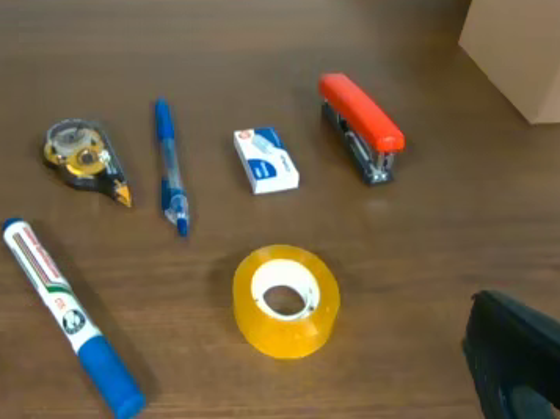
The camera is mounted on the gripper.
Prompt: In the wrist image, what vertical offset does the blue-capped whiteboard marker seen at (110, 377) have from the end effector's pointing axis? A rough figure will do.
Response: 13 cm down.

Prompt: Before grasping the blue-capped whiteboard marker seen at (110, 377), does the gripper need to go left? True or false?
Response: True.

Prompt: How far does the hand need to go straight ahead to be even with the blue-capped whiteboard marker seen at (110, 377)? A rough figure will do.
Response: Approx. 9 cm.

